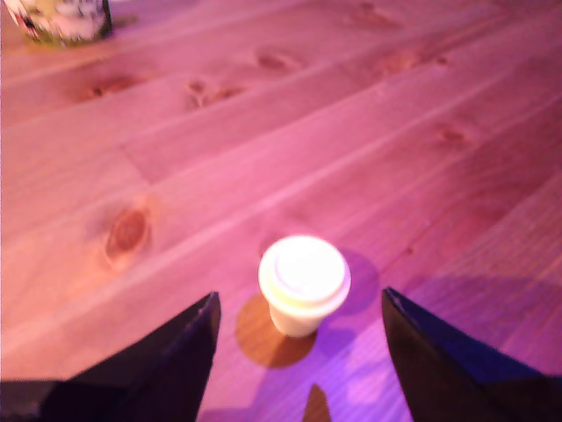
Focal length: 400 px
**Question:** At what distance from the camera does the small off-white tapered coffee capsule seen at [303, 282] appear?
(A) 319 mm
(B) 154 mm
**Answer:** (B) 154 mm

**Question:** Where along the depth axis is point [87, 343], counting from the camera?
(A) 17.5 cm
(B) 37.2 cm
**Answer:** (A) 17.5 cm

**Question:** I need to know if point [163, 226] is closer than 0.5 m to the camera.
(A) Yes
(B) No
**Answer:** (A) Yes

